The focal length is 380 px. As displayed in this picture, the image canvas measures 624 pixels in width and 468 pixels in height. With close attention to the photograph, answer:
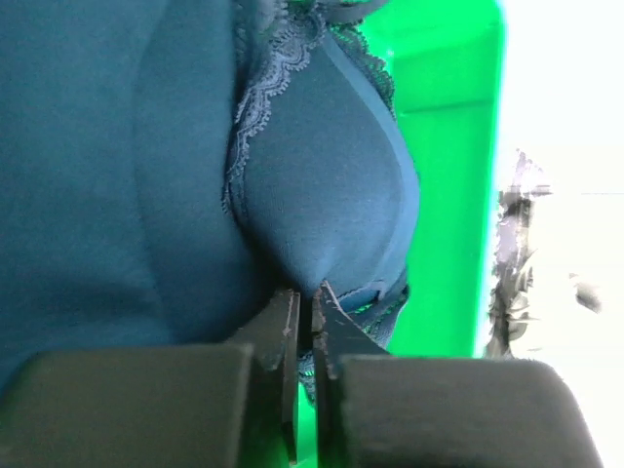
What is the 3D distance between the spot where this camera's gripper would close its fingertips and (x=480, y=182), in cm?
10.1

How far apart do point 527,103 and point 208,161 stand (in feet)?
1.027

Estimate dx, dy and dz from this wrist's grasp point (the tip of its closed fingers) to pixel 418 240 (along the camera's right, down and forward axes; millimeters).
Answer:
(57, -18, 51)

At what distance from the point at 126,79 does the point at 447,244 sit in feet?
0.512

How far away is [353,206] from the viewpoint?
0.132 meters

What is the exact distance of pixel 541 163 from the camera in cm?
48.9

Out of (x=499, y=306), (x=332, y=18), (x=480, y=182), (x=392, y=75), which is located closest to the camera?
(x=332, y=18)

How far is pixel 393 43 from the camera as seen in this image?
19.4 cm

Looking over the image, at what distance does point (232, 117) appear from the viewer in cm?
12.0

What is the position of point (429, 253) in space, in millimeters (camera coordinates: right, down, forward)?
(60, 8, 197)

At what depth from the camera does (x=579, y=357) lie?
1.317 feet

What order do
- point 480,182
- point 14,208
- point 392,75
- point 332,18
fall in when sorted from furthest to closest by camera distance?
point 392,75, point 480,182, point 332,18, point 14,208

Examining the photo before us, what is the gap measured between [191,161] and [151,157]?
0.011m

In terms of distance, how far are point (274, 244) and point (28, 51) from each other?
0.077 metres

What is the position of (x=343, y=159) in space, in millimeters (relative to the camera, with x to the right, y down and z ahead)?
(10, -27, 131)

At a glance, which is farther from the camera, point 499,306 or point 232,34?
point 499,306

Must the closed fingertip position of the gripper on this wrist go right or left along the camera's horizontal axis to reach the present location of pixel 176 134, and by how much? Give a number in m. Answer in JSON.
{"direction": "left", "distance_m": 0.037}

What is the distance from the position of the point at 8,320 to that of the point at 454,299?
0.175 m

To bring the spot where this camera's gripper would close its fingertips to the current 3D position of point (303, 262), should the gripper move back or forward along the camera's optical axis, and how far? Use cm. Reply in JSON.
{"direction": "back", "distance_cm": 2.8}

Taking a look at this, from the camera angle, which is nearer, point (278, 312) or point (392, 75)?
point (278, 312)

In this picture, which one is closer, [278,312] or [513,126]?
[278,312]

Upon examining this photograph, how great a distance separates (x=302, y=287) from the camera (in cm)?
12.2

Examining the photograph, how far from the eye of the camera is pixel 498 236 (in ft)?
1.305

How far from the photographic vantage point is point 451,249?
0.627 ft

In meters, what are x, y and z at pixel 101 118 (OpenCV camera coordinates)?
(-0.054, -0.031, 0.096)

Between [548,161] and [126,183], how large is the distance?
1.711ft

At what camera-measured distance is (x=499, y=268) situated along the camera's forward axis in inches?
16.05
